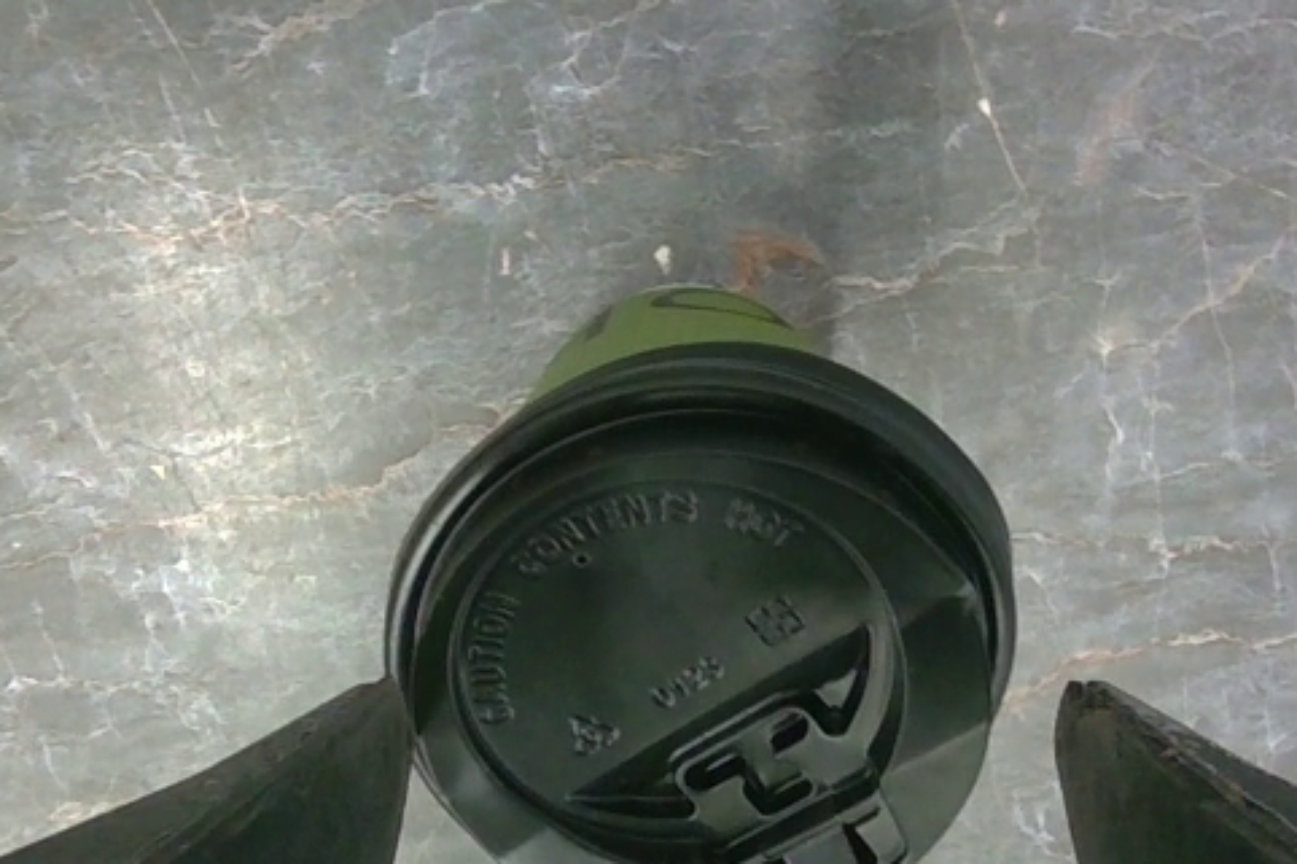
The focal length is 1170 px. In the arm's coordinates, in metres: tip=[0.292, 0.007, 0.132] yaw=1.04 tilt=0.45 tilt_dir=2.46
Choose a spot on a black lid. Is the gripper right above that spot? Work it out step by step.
Black lid: at (703, 631)
Going straight down, the gripper lands at: (727, 683)
Gap right in the image ≈ -0.003 m
Gap up in the image ≈ 0.009 m
Image right, in the arm's axes = (cos(yaw), sin(yaw)) = (cos(1.04), sin(1.04)) = (0.506, 0.862)
Image up, in the arm's axes = (-sin(yaw), cos(yaw)) = (-0.862, 0.506)
Move = gap right · image right + gap up · image up = -0.003 · (0.506, 0.862) + 0.009 · (-0.862, 0.506) = (-0.009, 0.002) m
Goal = tip + move = (0.292, 0.007) + (-0.009, 0.002) = (0.283, 0.009) m
Length of the move = √((-0.009)² + 0.002²) = 0.009 m
Lined up (within 0.02 m)? 0.009 < 0.02, so yes
